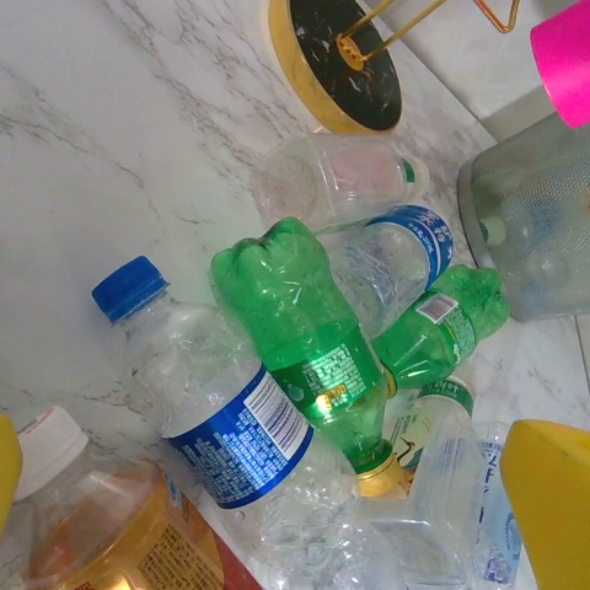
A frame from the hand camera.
**Question:** Tell me how wide the blue label @ column 247, row 448 is. [meters] Leave out the unit.
**Answer:** 0.052

**Question:** I'd like the distance from the camera to the green cap @ column 451, row 387. [meters] Leave out the unit.
**Answer:** 0.349

